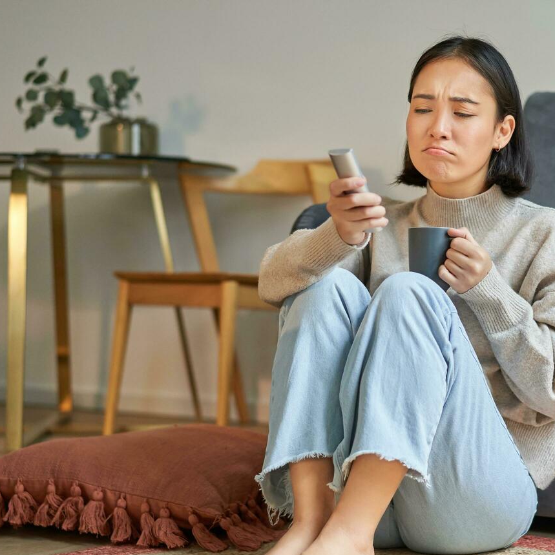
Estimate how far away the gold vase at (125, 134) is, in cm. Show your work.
Opposite edges: (99, 135), (159, 137)
Physical span ≈ 18.2 cm
Span in the image = √((159 − 99)² + (137 − 135)²) = 60 px
Focal length ≈ 970 px
Depth = focal length × physical span ÷ span in the image = 970 × 18.2 ÷ 60 = 294.2 cm
